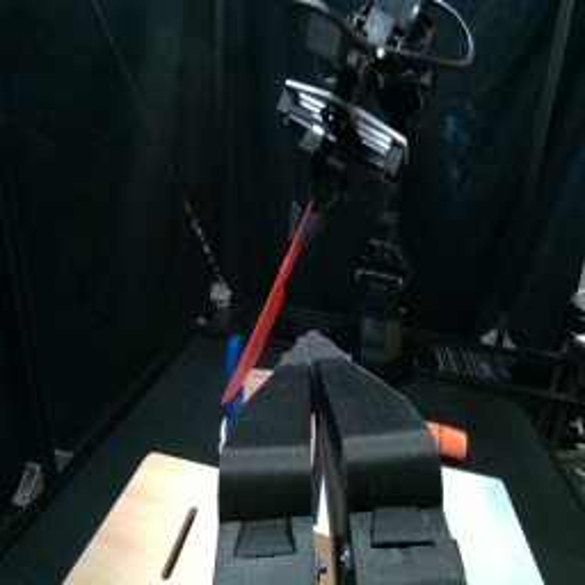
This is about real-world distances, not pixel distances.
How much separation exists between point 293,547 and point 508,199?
37.66 inches

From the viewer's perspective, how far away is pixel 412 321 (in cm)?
95.8

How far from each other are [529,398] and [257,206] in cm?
71.7

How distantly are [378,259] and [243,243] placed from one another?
44.7cm

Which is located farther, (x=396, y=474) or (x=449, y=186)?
(x=449, y=186)

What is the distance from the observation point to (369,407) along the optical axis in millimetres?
87

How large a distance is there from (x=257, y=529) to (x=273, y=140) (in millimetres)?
923

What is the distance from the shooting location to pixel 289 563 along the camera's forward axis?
6.6 cm

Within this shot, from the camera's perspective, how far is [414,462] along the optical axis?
71 millimetres

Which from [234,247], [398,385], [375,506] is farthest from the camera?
[234,247]

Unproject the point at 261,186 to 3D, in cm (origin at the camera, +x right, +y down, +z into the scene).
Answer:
(-8.5, -22.9, 95.8)

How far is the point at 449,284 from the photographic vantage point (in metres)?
0.92

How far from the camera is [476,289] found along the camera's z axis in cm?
90.6

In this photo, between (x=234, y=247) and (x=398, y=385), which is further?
(x=234, y=247)

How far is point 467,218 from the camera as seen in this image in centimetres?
87.4

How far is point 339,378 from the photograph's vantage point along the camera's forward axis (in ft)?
0.34

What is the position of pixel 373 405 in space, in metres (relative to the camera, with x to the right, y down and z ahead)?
(0.020, 0.020, 0.088)

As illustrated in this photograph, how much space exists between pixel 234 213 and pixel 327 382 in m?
0.92

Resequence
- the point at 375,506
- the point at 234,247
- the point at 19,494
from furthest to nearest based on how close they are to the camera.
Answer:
1. the point at 234,247
2. the point at 19,494
3. the point at 375,506

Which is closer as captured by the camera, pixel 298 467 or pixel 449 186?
pixel 298 467

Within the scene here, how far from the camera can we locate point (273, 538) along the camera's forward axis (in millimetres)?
69

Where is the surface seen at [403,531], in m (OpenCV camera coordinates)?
(0.022, 0.034, 0.068)
